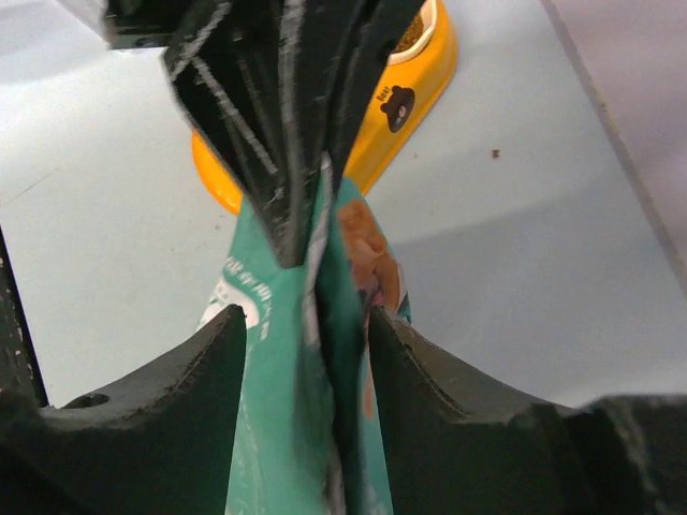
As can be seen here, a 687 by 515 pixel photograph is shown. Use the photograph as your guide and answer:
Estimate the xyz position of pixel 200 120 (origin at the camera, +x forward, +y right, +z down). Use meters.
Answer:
(0.158, -0.050, -0.048)

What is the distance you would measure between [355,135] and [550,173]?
1.618ft

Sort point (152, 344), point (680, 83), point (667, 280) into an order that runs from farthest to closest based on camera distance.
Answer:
point (667, 280)
point (680, 83)
point (152, 344)

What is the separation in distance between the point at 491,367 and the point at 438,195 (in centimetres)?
20.1

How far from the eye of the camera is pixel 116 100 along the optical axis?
49.8 centimetres

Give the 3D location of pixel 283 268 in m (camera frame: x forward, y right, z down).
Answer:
(0.172, -0.023, 0.004)

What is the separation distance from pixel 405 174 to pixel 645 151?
301 mm

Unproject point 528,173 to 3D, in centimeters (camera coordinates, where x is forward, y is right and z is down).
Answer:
(57.3, 22.2, -10.2)

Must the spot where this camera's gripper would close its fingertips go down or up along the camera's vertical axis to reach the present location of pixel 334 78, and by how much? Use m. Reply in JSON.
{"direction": "up", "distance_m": 0.070}

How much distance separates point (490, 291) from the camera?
1.756ft

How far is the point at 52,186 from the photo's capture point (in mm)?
468

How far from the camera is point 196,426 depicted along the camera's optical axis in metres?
0.086

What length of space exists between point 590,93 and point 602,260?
8.58 inches

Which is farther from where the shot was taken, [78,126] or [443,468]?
[78,126]

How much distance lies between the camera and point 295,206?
0.155 meters

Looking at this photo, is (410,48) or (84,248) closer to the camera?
(84,248)

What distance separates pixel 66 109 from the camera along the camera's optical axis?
486mm

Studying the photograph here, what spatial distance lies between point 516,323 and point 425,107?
27.0cm

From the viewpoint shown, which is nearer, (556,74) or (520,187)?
(520,187)

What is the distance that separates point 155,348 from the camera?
45.8cm

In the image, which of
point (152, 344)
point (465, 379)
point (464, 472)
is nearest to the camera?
point (464, 472)

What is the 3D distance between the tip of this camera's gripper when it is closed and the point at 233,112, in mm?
72

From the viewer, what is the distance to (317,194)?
0.155 metres

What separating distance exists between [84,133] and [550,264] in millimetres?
548

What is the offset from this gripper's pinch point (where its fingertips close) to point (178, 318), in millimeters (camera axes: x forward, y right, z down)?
(319, -159, 45)

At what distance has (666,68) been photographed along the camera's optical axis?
0.535 metres

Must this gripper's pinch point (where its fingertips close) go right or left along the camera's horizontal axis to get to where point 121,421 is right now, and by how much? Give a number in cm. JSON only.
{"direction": "left", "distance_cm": 1.7}
